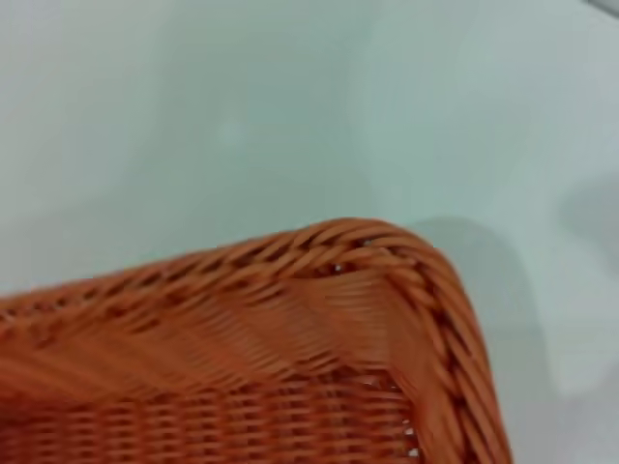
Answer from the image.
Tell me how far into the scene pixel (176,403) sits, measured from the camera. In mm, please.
302

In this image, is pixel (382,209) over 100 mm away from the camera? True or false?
True

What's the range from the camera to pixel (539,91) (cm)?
30.0

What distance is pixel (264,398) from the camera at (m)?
0.295

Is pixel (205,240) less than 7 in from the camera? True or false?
False

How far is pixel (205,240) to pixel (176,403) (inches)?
3.3

